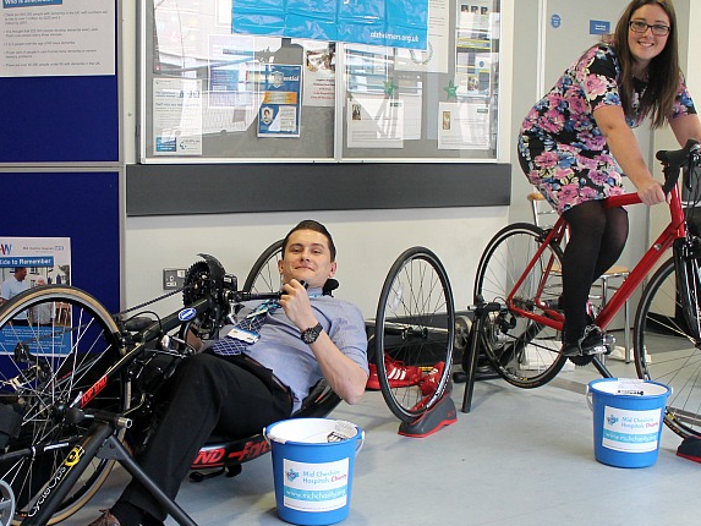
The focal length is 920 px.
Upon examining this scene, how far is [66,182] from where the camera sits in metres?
3.35

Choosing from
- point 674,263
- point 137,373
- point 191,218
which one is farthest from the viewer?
point 191,218

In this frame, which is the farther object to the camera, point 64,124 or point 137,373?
point 64,124

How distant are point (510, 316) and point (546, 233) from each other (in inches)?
15.1

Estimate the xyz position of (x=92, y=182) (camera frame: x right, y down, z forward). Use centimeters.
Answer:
(-94, -29, 336)

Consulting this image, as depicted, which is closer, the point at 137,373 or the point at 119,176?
the point at 137,373

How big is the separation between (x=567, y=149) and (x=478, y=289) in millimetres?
829

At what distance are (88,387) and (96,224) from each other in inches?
45.8

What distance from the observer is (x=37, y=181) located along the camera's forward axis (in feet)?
11.0

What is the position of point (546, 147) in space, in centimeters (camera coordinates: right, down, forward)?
(75, -44, 349)

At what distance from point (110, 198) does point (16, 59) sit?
59 centimetres

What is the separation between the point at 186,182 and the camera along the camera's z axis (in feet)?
12.0

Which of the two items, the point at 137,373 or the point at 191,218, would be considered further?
the point at 191,218

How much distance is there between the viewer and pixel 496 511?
102 inches

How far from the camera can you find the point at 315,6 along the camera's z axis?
3861 millimetres

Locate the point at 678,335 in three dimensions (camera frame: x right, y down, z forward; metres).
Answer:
(1.94, 0.43, 5.38)

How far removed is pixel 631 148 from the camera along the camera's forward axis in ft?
10.0

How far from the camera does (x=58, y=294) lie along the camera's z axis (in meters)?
2.36

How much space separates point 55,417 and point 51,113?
58.9 inches

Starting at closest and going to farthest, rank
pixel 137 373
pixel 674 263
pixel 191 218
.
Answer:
1. pixel 137 373
2. pixel 674 263
3. pixel 191 218

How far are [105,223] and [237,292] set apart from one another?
3.04 ft

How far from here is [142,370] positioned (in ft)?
8.12

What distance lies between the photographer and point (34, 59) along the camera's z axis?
3301mm
